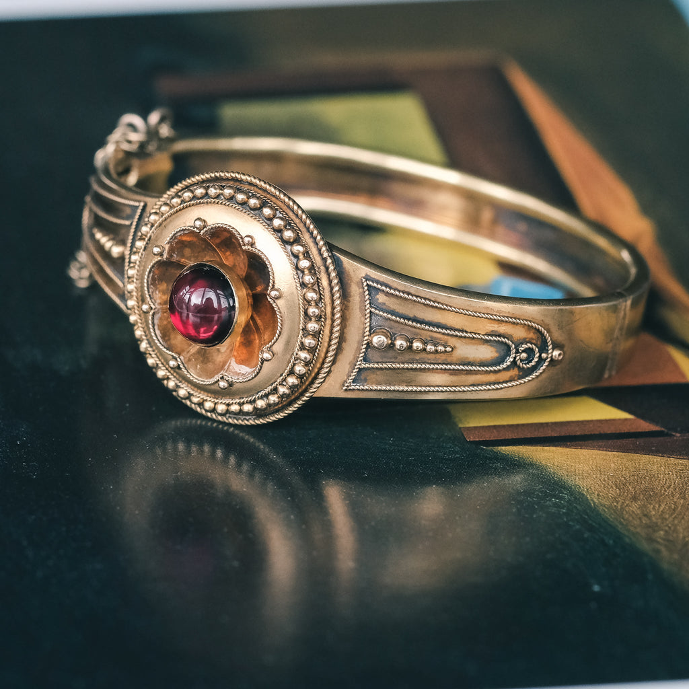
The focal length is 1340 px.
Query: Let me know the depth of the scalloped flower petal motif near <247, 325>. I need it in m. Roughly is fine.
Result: That's 0.14 meters.
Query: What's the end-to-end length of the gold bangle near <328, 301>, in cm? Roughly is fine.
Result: I'd say 6 centimeters.
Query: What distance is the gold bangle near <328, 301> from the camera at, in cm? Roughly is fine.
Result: Its depth is about 14 centimeters.
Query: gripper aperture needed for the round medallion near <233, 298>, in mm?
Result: About 26 millimeters.
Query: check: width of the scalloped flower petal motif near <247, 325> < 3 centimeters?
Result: Yes.
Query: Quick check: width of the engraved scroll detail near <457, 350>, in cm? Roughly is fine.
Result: It's about 1 centimeter across.
